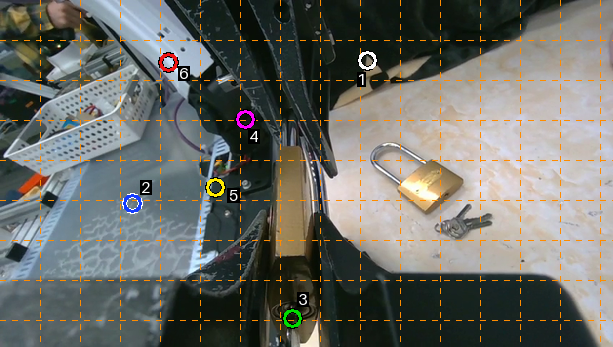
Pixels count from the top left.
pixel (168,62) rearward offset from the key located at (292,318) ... 29.0 cm
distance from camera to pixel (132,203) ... 54.6 cm
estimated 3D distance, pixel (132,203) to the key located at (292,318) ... 54.0 cm
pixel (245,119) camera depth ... 46.2 cm
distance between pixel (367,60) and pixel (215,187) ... 29.9 cm
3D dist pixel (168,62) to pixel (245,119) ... 12.5 cm
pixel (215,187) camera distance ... 49.0 cm
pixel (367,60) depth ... 45.4 cm
